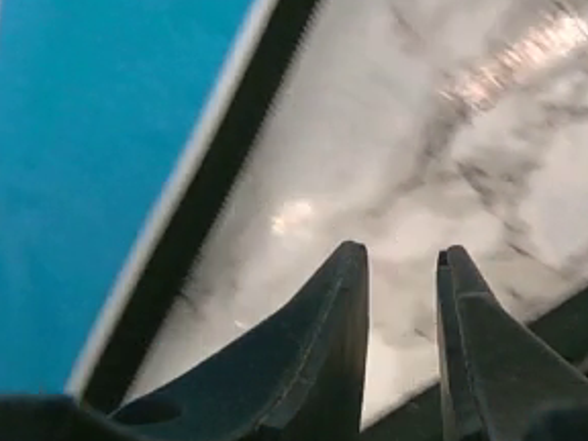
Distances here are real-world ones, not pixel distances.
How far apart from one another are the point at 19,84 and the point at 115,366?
8.7 centimetres

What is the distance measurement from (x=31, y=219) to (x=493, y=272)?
0.14m

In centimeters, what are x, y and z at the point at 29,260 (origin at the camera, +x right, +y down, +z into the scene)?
(-7.3, 1.1, 24.3)

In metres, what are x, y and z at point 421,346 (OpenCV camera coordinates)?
(0.042, 0.041, 0.263)

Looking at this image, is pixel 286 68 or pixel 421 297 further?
pixel 421 297

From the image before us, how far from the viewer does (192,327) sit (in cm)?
25.6

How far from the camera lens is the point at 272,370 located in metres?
0.09

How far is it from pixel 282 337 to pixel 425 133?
153 millimetres

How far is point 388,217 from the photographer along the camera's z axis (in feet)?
0.82

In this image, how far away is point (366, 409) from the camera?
0.881ft

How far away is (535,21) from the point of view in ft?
0.77

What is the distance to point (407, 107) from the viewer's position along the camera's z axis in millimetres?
239

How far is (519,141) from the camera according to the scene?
9.62 inches

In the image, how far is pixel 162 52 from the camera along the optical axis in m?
0.23

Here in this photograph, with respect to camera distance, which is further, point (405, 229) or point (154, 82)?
point (405, 229)

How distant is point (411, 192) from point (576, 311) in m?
0.07

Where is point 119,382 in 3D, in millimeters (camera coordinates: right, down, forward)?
(-51, 49, 259)

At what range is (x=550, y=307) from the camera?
26.2 centimetres

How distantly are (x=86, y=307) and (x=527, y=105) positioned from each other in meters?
0.14

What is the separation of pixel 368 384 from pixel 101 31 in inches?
5.35
